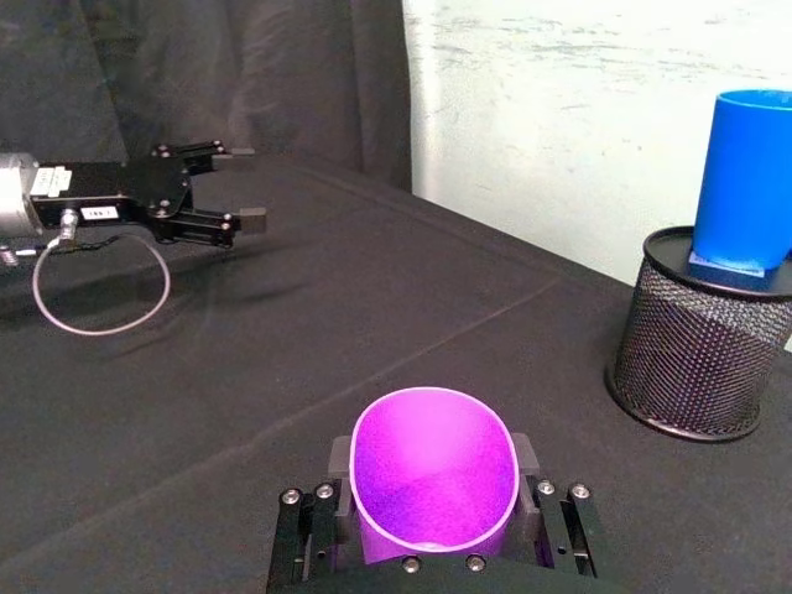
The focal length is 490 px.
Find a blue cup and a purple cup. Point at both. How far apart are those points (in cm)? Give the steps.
Blue cup: pixel (744, 219), depth ≈ 24.2 cm
Purple cup: pixel (433, 457), depth ≈ 17.3 cm
Difference in the image plane ≈ 18.8 cm
Depth difference = 24.2 - 17.3 = 6.9 cm
Straight-line distance = √(difference in the image plane² + depth difference²) = √(18.8² + 6.9²) = 20.0 cm
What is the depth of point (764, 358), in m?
0.248
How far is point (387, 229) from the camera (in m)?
0.552
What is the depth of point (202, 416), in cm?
30.3
